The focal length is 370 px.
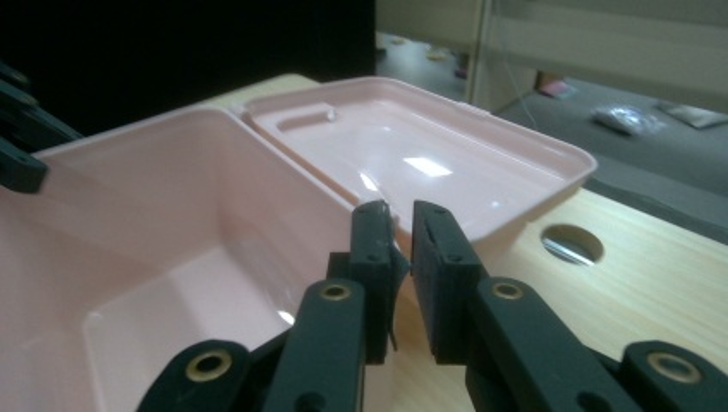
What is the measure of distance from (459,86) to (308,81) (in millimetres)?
1729

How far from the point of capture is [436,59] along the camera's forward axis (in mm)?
2555

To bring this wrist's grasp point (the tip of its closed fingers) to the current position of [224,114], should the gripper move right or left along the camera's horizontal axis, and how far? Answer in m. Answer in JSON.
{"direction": "left", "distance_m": 0.105}

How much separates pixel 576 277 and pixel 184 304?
1.008 feet

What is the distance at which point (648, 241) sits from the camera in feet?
1.053

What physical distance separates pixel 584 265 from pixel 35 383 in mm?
408

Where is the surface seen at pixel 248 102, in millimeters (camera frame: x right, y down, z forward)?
(-89, -80, 287)

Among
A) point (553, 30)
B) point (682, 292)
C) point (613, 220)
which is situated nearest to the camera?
point (682, 292)

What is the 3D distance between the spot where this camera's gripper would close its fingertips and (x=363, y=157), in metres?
0.181

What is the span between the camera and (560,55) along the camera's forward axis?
4.456ft

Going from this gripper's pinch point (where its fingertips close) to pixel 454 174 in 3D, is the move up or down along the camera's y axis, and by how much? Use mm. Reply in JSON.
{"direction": "up", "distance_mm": 30}

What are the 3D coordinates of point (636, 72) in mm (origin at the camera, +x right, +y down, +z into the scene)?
(894, -437, 1213)

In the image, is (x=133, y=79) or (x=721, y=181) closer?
(x=133, y=79)

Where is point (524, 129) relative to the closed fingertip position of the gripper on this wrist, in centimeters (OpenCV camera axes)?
(10.9, -6.3, 16.1)

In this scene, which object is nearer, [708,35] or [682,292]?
[682,292]

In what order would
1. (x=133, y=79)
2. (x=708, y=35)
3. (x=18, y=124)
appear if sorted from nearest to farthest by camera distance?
(x=18, y=124), (x=133, y=79), (x=708, y=35)

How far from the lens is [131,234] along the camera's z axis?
272mm

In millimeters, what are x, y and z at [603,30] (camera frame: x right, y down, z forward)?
(789, -579, 1216)

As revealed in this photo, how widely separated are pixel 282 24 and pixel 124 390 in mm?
910

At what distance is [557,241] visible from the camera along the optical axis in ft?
1.111

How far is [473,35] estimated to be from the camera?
4.940 ft

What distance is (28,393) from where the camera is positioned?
240 millimetres

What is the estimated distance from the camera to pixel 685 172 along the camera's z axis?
1419 mm

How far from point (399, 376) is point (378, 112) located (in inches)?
8.87

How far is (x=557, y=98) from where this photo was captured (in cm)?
196.6

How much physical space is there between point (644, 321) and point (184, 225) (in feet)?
1.149
